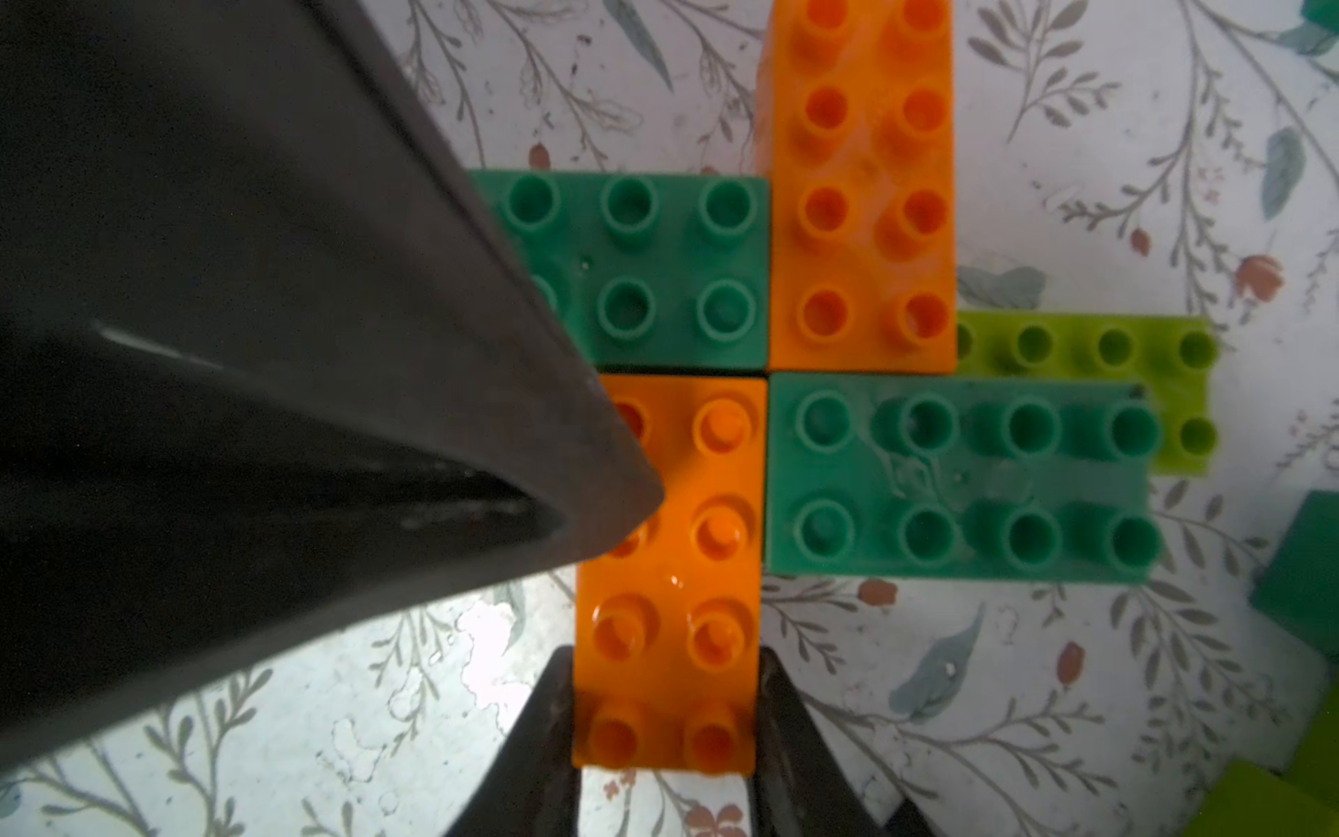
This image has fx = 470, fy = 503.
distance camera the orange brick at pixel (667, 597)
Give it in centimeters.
8.5 centimeters.
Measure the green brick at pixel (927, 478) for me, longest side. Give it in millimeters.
68 millimeters.
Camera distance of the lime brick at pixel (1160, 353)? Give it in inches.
4.0 inches.
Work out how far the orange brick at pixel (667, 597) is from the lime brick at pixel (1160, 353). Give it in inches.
4.6 inches.
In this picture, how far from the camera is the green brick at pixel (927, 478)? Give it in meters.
0.085 meters.
